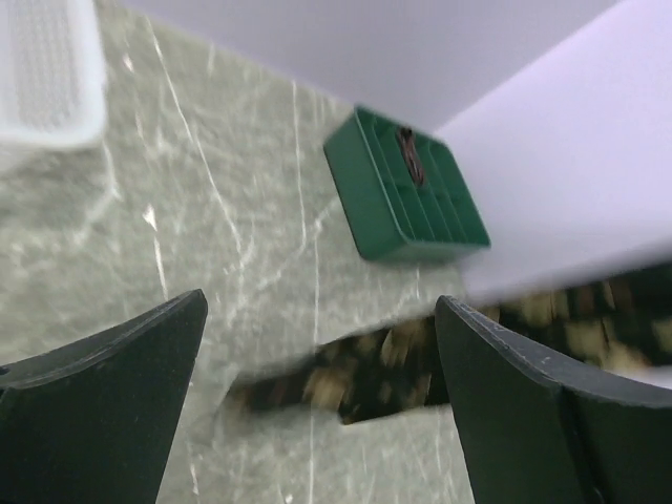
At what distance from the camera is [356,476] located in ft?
1.433

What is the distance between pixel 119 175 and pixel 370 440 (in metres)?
0.389

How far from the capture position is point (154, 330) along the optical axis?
0.109 meters

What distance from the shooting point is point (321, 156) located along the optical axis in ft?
2.117

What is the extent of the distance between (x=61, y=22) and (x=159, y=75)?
170mm

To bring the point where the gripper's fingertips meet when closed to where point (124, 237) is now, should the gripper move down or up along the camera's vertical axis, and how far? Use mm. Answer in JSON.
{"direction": "up", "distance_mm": 33}

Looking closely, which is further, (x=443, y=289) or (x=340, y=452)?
(x=443, y=289)

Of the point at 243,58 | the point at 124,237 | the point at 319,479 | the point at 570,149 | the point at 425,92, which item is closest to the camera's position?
the point at 124,237

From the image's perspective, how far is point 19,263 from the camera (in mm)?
306

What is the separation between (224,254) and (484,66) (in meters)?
0.623

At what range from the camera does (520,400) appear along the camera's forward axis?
0.267 feet

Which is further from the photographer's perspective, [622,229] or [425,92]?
[425,92]

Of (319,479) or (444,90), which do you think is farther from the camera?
(444,90)

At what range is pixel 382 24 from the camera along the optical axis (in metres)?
0.623

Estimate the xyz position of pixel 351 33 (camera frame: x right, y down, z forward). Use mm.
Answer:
(25, -339, 624)

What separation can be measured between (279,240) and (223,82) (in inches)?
9.36

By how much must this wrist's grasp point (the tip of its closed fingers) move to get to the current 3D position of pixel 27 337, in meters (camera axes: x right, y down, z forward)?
(-0.213, 0.042, 0.141)

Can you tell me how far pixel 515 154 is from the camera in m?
0.798

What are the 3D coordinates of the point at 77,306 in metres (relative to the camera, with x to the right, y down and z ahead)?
(-0.203, 0.040, 0.320)

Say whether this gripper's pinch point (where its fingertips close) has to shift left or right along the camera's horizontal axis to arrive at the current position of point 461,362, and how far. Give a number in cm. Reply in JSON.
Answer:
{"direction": "right", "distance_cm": 4.3}

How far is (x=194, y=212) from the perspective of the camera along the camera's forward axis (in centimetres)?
43.5

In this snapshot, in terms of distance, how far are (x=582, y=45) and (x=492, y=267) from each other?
42.7 centimetres

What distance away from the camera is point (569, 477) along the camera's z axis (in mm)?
66

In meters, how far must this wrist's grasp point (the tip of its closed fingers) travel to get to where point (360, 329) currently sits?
0.400

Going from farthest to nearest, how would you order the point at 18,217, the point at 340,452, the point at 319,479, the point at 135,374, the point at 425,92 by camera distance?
the point at 425,92, the point at 340,452, the point at 319,479, the point at 18,217, the point at 135,374

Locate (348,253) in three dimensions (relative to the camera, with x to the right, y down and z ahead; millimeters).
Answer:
(19, -2, 589)

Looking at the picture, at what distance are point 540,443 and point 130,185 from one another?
1.351 feet
